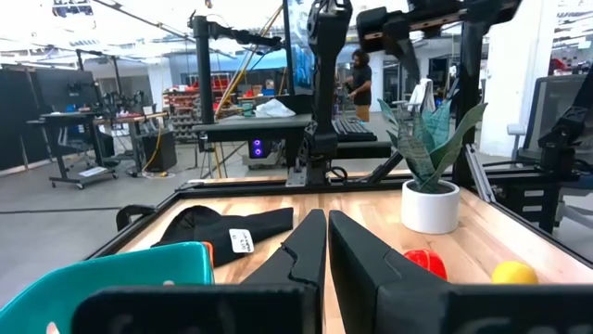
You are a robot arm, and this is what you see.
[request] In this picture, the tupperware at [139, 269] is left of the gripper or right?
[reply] left
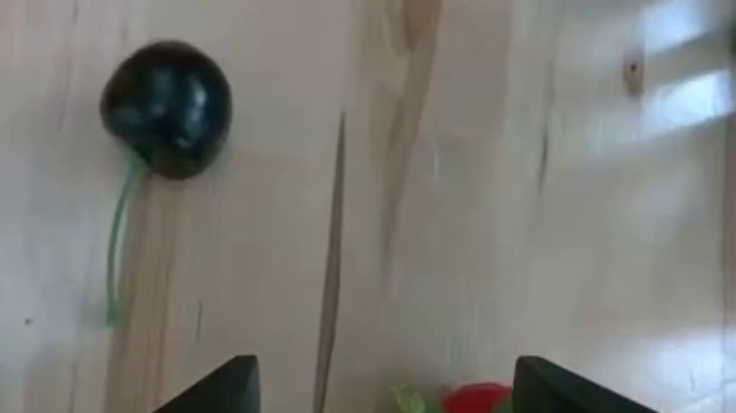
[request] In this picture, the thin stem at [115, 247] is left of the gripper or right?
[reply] left
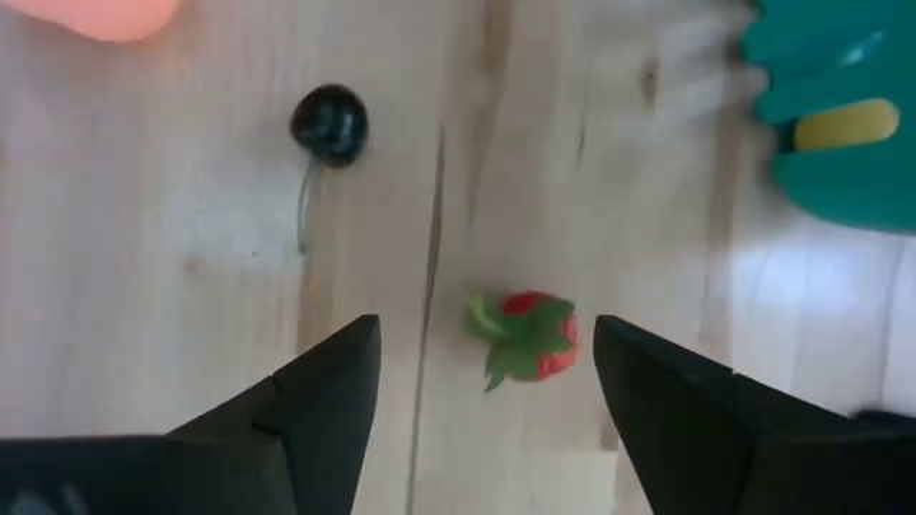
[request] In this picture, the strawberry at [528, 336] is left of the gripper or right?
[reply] right
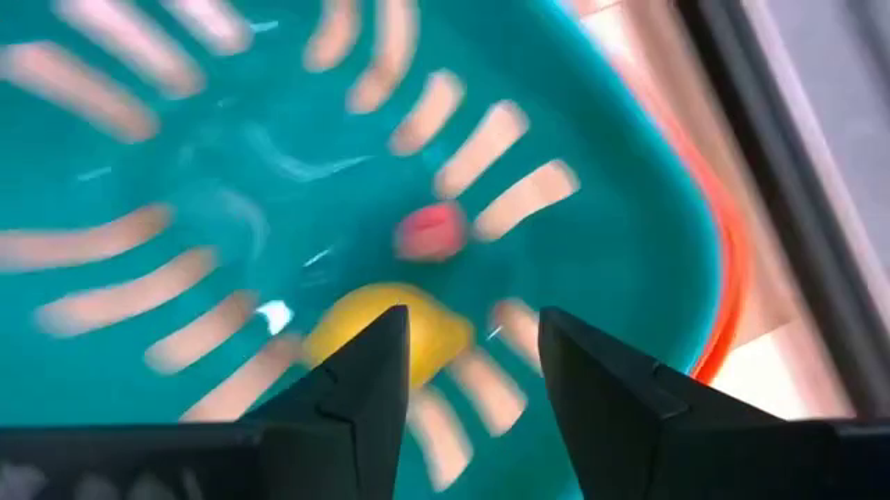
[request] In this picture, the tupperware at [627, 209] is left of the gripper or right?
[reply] right
